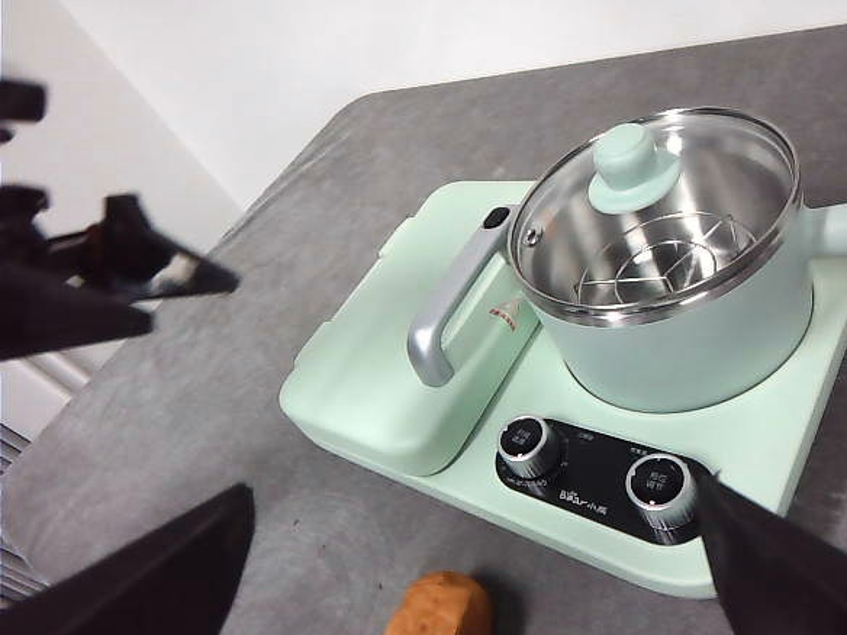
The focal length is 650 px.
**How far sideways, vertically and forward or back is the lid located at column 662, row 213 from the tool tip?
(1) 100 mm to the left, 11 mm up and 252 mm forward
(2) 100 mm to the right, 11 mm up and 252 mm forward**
(2) 100 mm to the right, 11 mm up and 252 mm forward

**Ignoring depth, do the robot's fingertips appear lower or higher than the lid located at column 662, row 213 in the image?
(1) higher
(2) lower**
(2) lower

